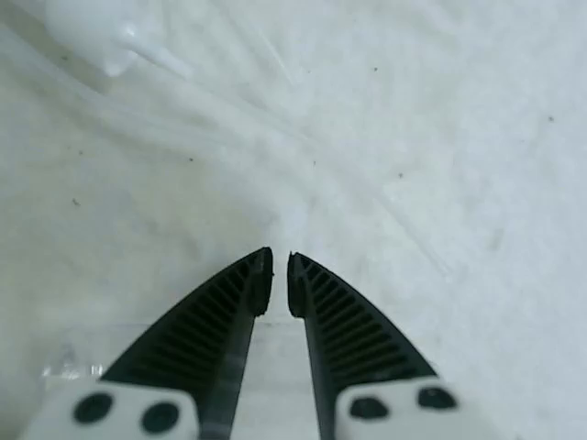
> How far off is point (x=186, y=387) from whoever took this picture (millimeters)? A rough figure will do. Don't use digits.
eighty-five millimetres
> Depth reading at point (x=343, y=239) (millimeters)? A rough figure will do. Don't use digits.
one hundred sixty-two millimetres
> I want to know how far point (x=190, y=106) is from the camera. Use millimeters. A rough figure will do. Don't use digits.
one hundred forty-seven millimetres
